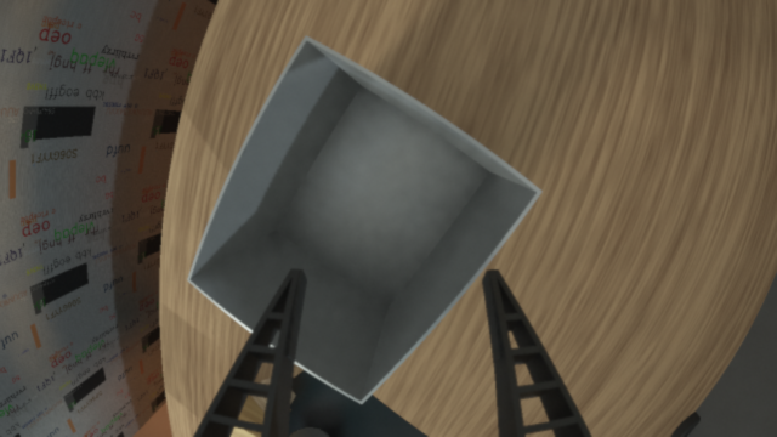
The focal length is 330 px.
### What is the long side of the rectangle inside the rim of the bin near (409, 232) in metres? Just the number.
0.144

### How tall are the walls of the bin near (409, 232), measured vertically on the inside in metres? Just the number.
0.118

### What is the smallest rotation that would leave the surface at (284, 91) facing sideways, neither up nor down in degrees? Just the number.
0

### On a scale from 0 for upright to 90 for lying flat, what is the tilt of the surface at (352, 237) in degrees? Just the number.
90

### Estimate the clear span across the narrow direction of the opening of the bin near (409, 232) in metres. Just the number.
0.120

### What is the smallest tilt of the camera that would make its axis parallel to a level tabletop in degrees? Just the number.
76

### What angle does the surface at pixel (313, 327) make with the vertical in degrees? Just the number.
0

